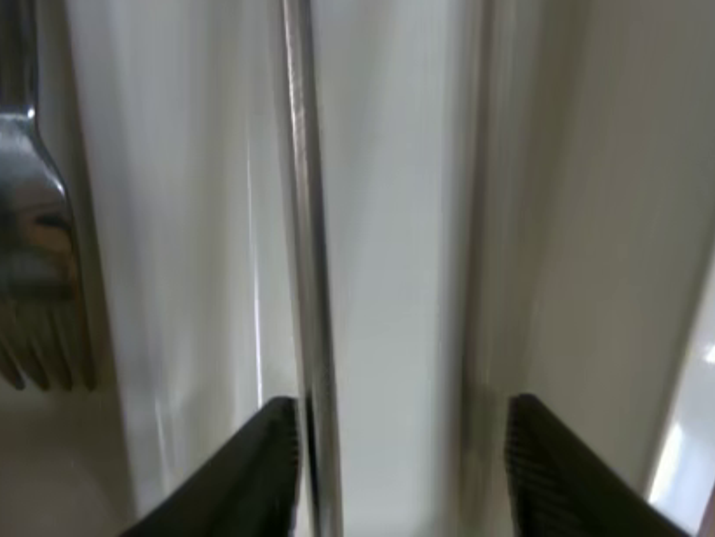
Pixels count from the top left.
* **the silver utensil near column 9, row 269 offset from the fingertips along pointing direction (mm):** 37
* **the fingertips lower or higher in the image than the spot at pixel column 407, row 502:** higher
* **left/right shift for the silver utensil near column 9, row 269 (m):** left by 0.088
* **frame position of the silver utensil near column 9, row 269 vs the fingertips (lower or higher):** higher
